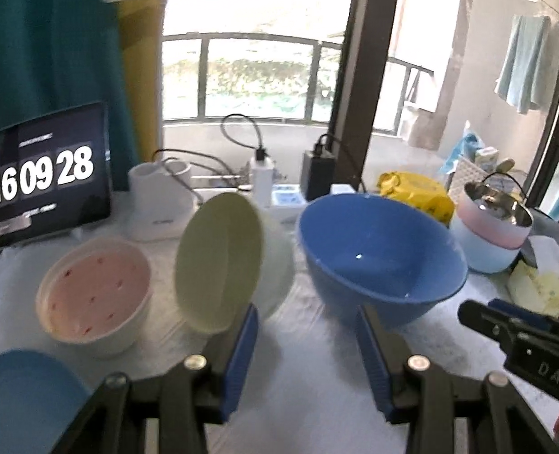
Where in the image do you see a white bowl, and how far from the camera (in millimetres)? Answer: column 277, row 266, 198 millimeters
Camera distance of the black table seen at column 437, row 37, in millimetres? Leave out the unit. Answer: not in the image
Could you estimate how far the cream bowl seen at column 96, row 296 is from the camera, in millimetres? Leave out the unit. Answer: 236
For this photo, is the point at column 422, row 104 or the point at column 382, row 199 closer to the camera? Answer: point at column 382, row 199
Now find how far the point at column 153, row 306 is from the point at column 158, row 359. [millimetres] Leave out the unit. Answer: 62
